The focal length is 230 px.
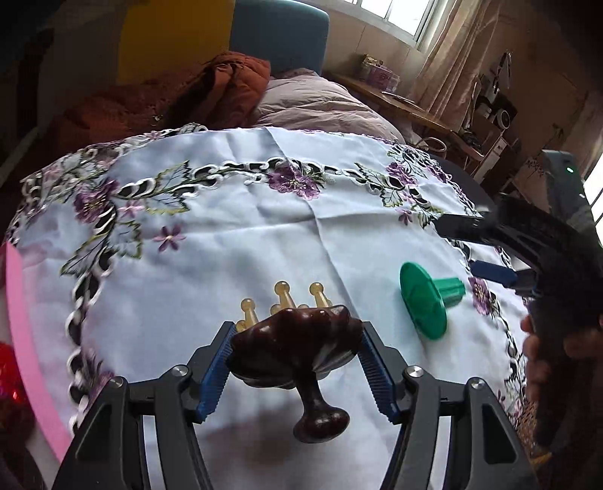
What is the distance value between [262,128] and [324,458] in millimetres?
400

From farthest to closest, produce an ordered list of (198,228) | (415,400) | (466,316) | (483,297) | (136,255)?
(483,297) > (466,316) > (198,228) > (136,255) > (415,400)

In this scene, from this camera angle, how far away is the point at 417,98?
1.083 metres

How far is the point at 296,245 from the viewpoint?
203 mm

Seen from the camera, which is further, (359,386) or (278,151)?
(278,151)

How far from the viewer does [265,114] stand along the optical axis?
1.479 feet

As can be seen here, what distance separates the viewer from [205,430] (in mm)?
104

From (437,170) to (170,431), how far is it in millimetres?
583

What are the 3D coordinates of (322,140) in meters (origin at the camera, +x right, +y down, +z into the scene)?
(0.042, -0.200, 0.339)

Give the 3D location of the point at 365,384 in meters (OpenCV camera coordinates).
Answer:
(0.050, 0.087, 0.145)

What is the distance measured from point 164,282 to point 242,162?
0.171 meters

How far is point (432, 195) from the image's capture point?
34.1 centimetres

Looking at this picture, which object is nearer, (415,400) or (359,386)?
(415,400)

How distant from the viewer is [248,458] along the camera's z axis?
0.100 metres

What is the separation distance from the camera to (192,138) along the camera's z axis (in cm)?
26.4

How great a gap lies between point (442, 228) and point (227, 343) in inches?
6.44

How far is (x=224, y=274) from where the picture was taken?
16.8 cm

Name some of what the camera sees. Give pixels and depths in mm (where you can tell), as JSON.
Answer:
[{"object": "rust-colored jacket", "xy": [226, 90], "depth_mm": 401}, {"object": "pink strip", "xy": [23, 339]}, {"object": "dark brown wooden massager", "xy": [298, 347], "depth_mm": 85}, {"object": "pinkish pillow", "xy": [320, 107], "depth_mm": 454}]
